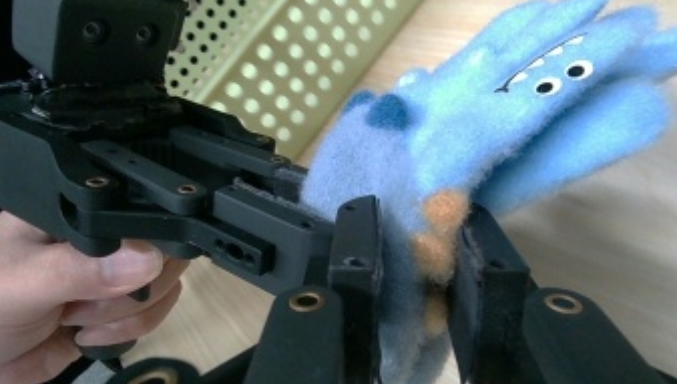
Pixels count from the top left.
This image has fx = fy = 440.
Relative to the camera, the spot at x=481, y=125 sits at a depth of 92 millimetres.
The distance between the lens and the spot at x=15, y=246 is 164 millimetres.
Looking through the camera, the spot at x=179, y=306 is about 317 millimetres away.
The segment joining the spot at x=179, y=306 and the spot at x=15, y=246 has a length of 165 millimetres.
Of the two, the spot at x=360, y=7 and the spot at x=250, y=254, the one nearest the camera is the spot at x=250, y=254.
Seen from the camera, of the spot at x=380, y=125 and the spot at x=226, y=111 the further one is the spot at x=226, y=111.
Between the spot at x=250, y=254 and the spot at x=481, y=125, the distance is 69 millimetres.
